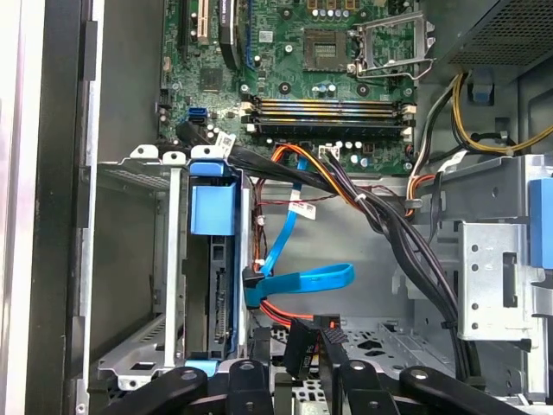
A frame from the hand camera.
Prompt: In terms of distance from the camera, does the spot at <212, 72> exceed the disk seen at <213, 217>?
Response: yes

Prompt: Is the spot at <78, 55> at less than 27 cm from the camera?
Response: yes

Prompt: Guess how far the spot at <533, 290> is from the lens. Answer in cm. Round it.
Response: Looks like 18 cm.

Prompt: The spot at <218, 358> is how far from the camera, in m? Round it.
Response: About 0.18 m.

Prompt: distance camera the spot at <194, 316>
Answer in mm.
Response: Roughly 186 mm from the viewpoint.

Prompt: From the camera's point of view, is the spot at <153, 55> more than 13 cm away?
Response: yes

